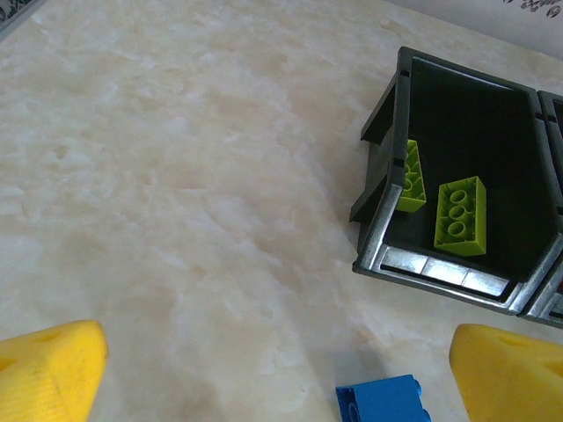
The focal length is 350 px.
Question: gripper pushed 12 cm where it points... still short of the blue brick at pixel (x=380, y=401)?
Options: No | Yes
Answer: No

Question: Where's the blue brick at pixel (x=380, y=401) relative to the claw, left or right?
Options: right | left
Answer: right

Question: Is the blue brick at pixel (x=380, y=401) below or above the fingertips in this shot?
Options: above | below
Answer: below

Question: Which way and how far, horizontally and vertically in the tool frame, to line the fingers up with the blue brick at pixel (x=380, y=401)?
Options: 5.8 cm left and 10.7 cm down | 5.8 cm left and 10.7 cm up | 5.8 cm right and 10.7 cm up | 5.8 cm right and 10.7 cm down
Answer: 5.8 cm right and 10.7 cm down

